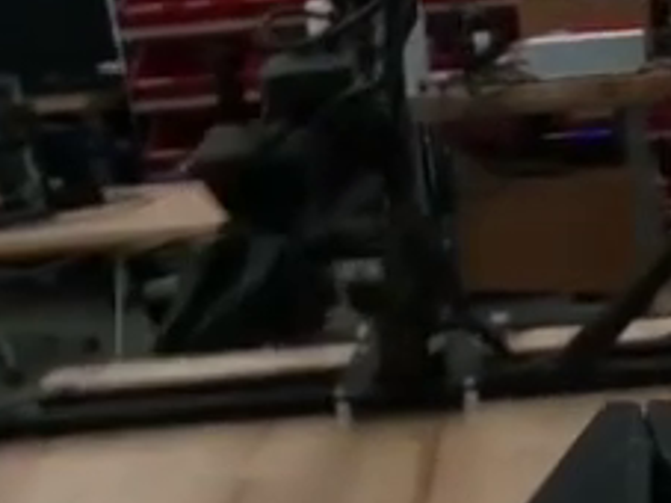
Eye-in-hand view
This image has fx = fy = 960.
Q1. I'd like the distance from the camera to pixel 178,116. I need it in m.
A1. 4.338 m

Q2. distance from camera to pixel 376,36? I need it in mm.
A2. 764 mm

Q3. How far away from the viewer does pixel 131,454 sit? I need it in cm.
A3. 82.7 cm

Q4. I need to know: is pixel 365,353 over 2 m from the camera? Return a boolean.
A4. false

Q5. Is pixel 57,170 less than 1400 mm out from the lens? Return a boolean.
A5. false

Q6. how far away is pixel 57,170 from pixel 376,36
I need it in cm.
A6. 240.3 cm

